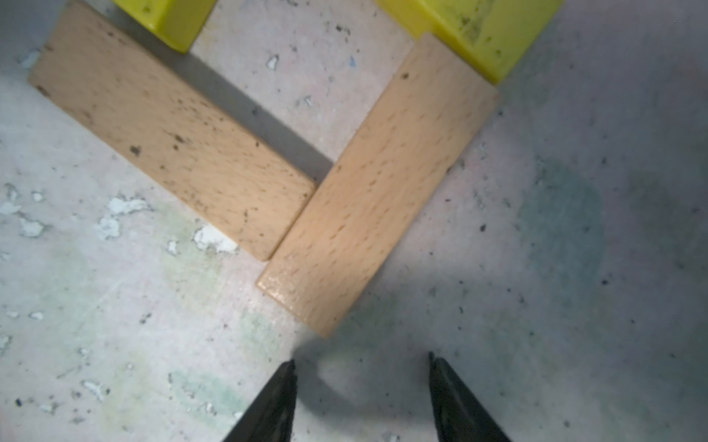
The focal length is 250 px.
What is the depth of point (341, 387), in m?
0.10
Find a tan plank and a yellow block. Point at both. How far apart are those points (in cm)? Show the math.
Tan plank: at (94, 71), depth: about 8.0 cm
Yellow block: at (490, 31), depth: about 7.3 cm
Offset across the image: about 12.4 cm
Depth offset = 8.0 - 7.3 = 0.7 cm
Straight-line distance = sqrt(offset across the image^2 + depth offset^2) = sqrt(12.4^2 + 0.7^2) = 12.4 cm
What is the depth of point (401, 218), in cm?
7.9
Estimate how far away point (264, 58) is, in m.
0.09
